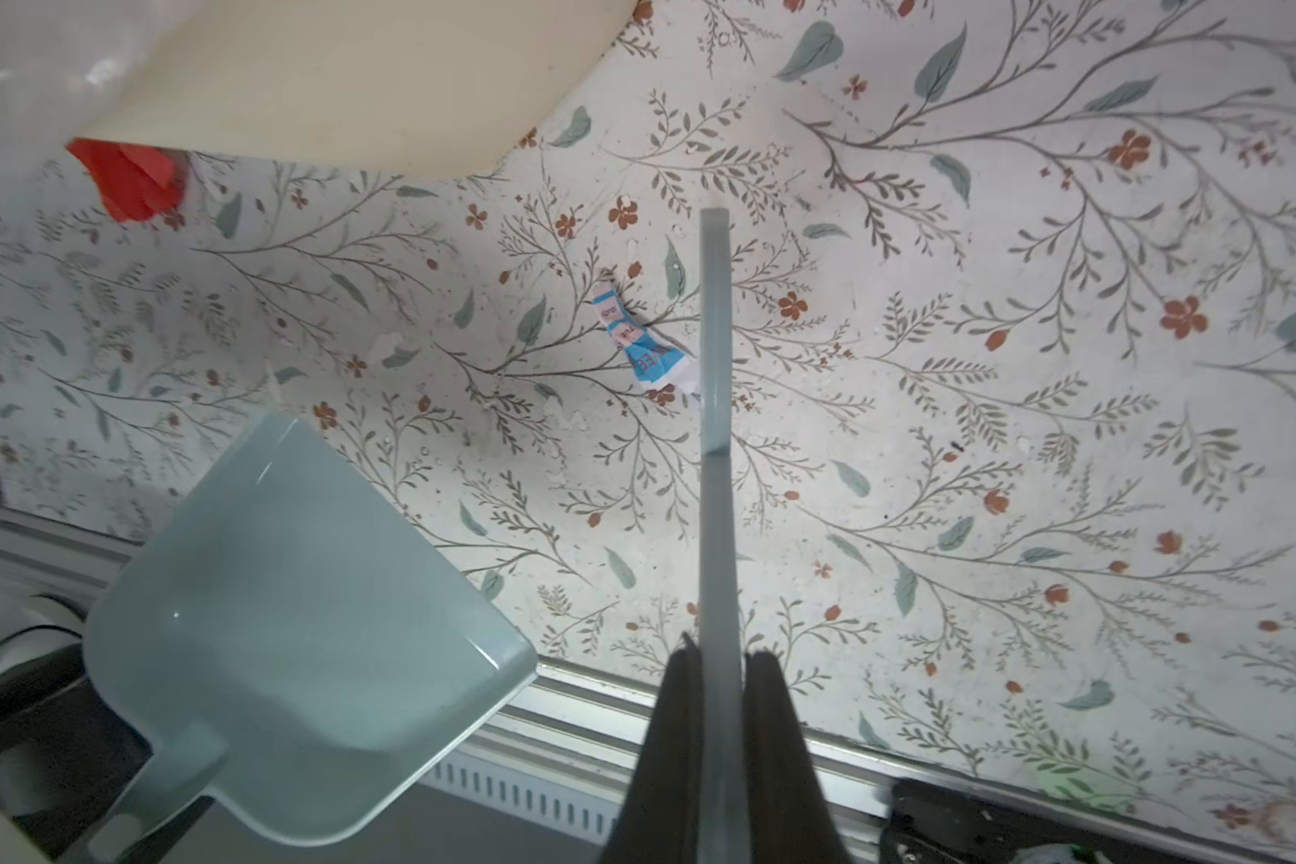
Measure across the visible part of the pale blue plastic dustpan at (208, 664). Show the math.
Real size: about 12.4 cm
Edges: (119, 576), (368, 824)
Size in pixels = sqrt((368 - 119)^2 + (824 - 576)^2) = 351 px
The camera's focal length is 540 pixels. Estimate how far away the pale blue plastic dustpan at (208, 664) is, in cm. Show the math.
Depth = focal length * real size / size in pixels = 540 * 12.4 / 351 = 19.1 cm
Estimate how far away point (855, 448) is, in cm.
29.2
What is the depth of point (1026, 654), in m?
0.292
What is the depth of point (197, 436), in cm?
40.1
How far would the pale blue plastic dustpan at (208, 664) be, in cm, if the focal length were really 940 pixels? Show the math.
Depth = focal length * real size / size in pixels = 940 * 12.4 / 351 = 33.2 cm
